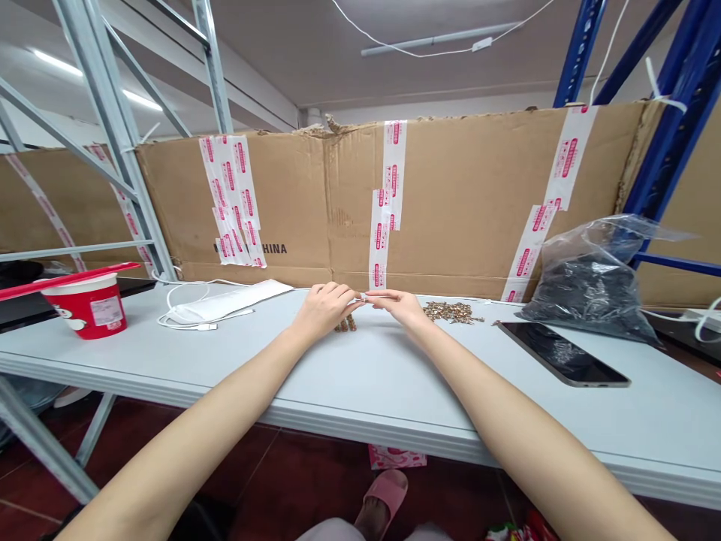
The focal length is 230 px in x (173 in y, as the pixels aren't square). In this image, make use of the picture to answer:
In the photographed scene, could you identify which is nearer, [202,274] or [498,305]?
[498,305]

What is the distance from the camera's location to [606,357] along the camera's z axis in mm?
330

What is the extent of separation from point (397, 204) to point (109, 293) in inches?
23.11

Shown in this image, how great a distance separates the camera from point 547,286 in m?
0.45

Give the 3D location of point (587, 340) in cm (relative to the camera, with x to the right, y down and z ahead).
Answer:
(36.7, 14.9, 38.0)

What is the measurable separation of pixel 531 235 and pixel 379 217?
0.33 meters

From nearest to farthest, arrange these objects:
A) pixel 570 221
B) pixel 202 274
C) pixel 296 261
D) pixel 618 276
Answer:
pixel 618 276 < pixel 570 221 < pixel 296 261 < pixel 202 274

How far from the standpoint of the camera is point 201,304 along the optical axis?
0.51m

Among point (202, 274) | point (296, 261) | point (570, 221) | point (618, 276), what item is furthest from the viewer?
point (202, 274)

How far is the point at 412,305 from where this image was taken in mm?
342

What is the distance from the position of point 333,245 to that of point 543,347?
0.54 m

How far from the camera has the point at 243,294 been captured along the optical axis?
0.57 meters

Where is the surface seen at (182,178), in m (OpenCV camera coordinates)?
(-0.452, -0.309, 0.594)

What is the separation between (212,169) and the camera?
56.9 cm

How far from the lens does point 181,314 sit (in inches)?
18.51

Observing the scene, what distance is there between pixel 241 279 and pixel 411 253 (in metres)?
0.51

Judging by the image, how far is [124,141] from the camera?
565 mm

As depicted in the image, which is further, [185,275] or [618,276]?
[185,275]

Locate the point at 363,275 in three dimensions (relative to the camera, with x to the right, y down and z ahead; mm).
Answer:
(7, 19, 611)

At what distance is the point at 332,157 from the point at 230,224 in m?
0.35

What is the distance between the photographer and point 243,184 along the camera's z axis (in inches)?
22.49

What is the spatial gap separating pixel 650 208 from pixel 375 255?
52.9 centimetres
